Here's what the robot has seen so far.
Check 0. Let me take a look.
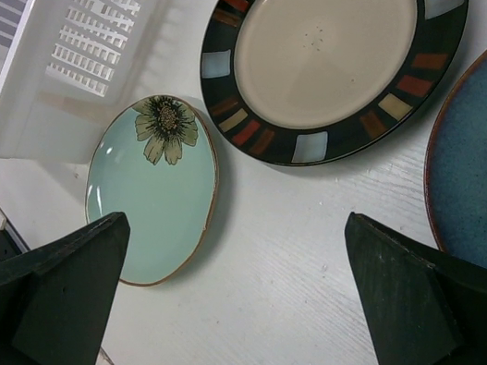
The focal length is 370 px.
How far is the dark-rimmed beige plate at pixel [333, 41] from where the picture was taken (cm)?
29.2cm.

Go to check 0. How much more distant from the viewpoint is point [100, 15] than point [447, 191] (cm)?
15.0cm.

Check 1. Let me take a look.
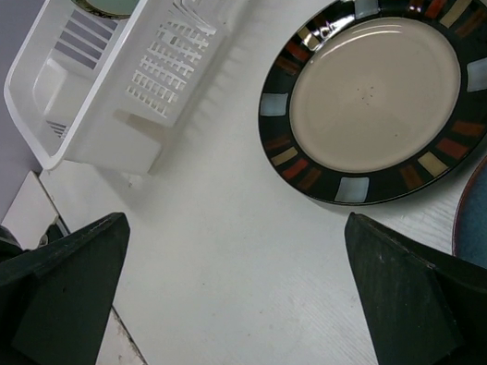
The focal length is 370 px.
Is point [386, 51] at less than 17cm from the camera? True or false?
False.

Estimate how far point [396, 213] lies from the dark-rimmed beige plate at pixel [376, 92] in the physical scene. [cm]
11.5cm.

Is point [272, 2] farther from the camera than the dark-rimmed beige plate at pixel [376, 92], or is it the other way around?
Point [272, 2].

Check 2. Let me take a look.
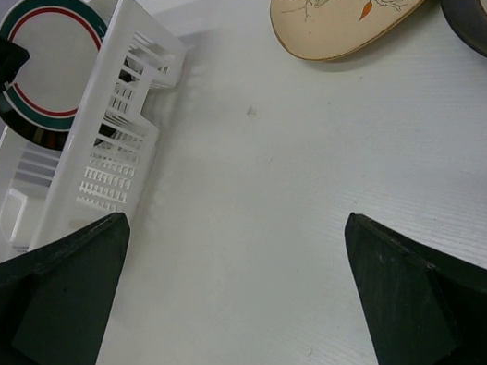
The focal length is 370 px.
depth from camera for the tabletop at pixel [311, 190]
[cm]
36.7cm.

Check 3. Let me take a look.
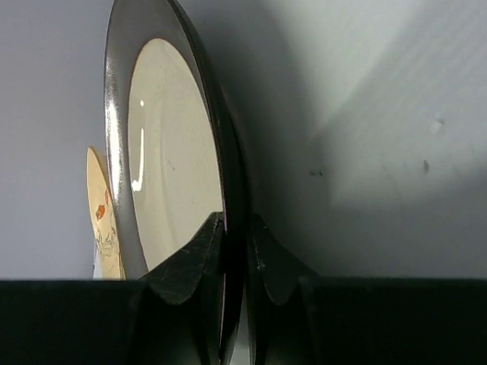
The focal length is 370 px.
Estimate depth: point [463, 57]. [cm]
7.7cm.

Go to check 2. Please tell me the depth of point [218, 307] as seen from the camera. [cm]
40.2cm.

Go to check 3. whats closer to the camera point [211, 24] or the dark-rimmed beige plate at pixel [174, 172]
Point [211, 24].

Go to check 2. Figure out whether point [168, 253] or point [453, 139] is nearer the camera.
Point [453, 139].

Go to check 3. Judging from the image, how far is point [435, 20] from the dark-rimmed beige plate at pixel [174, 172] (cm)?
16.4cm.

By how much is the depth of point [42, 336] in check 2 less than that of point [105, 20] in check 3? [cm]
26.4cm.

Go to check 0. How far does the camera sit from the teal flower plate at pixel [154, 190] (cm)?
38.9cm.

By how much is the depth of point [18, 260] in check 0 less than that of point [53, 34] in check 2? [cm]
40.1cm.

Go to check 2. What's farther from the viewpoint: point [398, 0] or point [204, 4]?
Point [204, 4].

